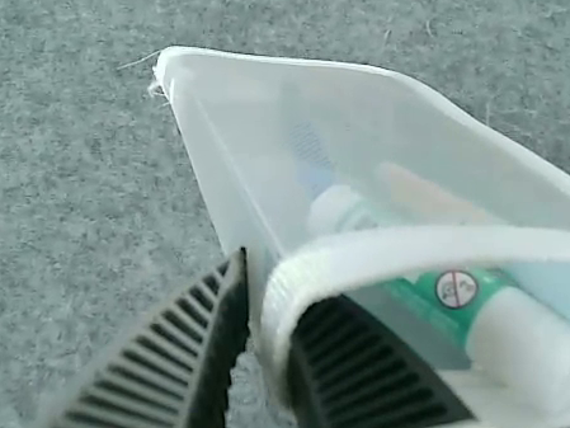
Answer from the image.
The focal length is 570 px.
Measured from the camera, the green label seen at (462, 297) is 0.145 m away.
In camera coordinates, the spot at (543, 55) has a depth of 0.297 m.
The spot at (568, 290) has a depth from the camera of 0.132 m.
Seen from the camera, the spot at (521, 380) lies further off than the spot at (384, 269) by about 0.024 m.
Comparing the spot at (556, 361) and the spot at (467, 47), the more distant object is the spot at (467, 47).
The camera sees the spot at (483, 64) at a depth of 0.296 m.
